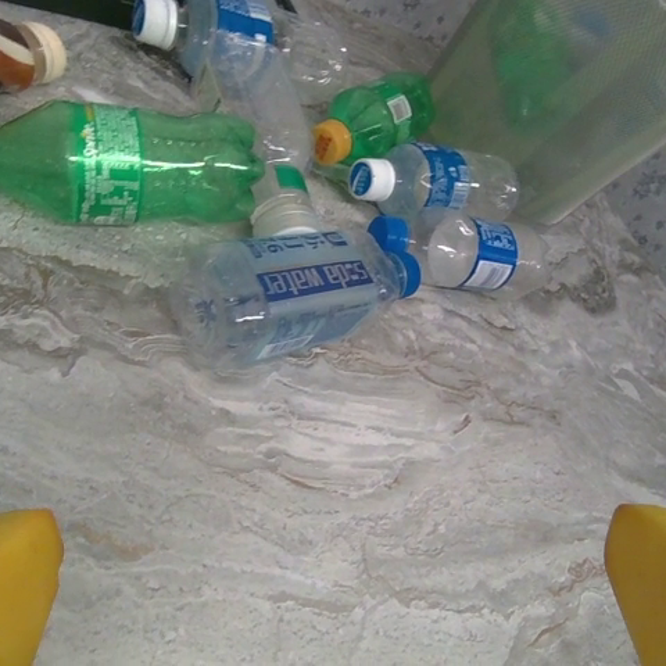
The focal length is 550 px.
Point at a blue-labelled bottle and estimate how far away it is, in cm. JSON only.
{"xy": [255, 299], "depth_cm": 25.9}
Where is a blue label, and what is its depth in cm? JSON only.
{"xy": [450, 174], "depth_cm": 41.4}
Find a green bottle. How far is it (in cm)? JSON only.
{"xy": [83, 163], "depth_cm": 25.7}
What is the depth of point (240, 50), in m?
0.37
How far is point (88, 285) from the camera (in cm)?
28.1
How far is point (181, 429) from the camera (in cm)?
26.7
